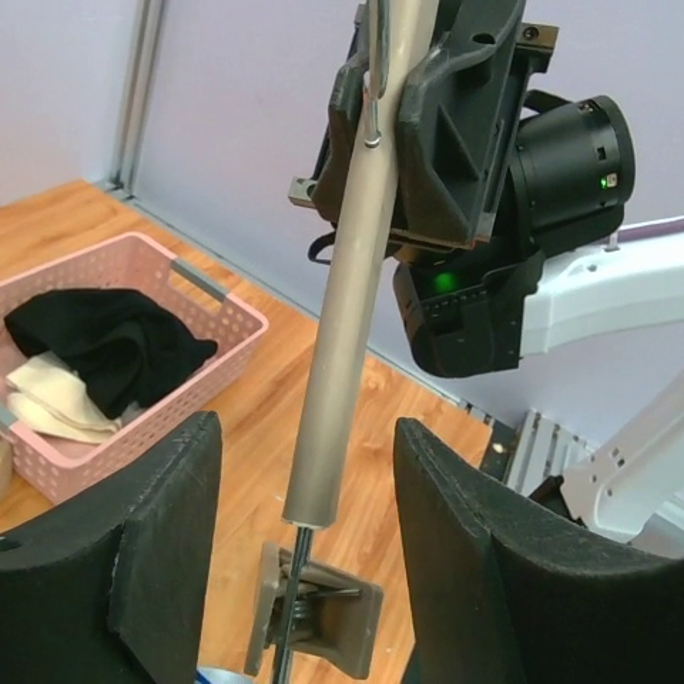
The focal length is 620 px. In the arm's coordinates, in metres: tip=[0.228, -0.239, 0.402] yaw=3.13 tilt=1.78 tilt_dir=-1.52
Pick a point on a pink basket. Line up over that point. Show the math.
Pink basket: pixel (80, 466)
Where the gripper would land: (304, 424)
Gap right in the image ~ -0.095 m
Gap up in the image ~ 0.212 m, ignoring height (the point only appears below the landing spot because of the viewpoint)
Image right, in the arm's axes = (cos(yaw), sin(yaw)) = (cos(3.13), sin(3.13)) = (-1.000, 0.012)
Image up, in the arm's axes = (-sin(yaw), cos(yaw)) = (-0.012, -1.000)
Move = gap right * image right + gap up * image up = -0.095 * (-1.000, 0.012) + 0.212 * (-0.012, -1.000) = (0.092, -0.213) m
Goal = tip + move = (0.228, -0.239) + (0.092, -0.213) = (0.320, -0.452) m
Distance to move = sqrt(0.092**2 + (-0.213)**2) = 0.232 m
Lined up before moving (within 0.02 m)? 0.232 >= 0.02, so no
